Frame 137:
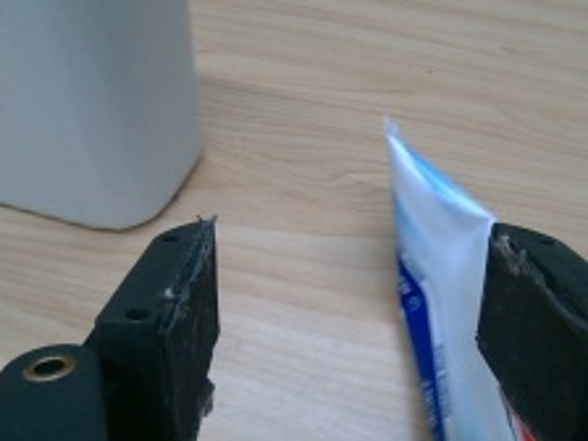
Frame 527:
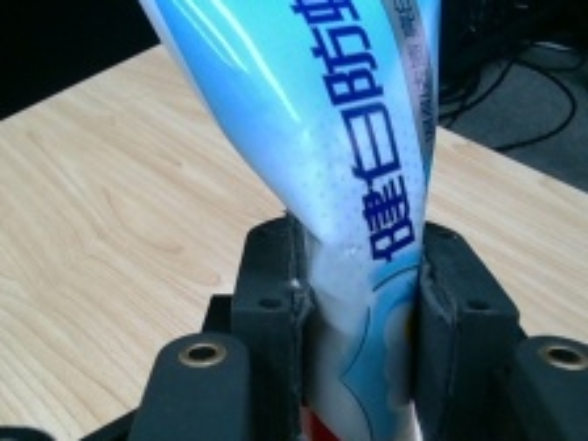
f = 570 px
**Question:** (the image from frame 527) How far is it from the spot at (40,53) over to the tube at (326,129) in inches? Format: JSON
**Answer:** {"result_in": 30.2}

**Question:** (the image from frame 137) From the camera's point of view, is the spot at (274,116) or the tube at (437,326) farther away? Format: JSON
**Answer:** {"result": "spot at (274,116)"}

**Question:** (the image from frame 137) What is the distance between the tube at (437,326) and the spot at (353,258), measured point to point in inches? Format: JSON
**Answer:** {"result_in": 2.1}

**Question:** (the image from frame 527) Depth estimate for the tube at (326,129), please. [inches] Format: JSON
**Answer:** {"result_in": 3.1}

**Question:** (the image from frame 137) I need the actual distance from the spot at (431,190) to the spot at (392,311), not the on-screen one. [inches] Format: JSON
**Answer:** {"result_in": 1.9}

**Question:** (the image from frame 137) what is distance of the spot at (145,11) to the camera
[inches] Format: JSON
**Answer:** {"result_in": 7.0}

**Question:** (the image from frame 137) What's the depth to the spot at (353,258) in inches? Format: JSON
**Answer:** {"result_in": 8.5}

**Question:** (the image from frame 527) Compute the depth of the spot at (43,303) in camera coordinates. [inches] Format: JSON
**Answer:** {"result_in": 14.5}

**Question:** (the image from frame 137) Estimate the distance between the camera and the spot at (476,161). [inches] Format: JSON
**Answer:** {"result_in": 10.1}

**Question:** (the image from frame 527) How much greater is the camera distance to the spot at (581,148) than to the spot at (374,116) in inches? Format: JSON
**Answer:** {"result_in": 53.7}

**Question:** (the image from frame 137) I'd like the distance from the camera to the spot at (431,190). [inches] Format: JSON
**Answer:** {"result_in": 7.0}

